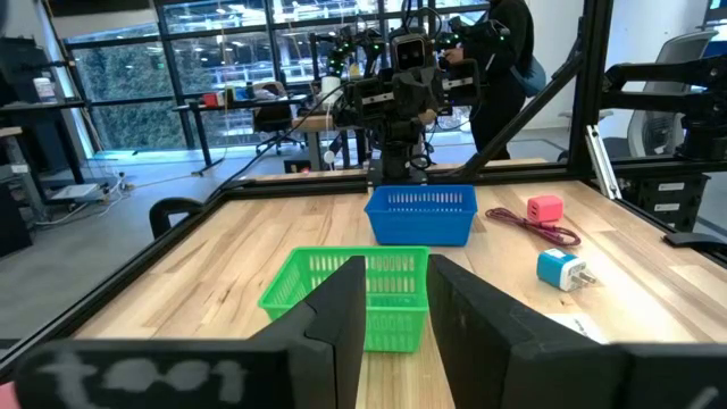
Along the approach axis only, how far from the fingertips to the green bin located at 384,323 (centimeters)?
16.4
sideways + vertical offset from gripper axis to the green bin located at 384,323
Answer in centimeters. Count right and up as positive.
(0.5, -14.3)
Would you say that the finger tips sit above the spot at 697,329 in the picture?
yes
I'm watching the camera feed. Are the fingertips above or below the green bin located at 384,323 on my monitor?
above
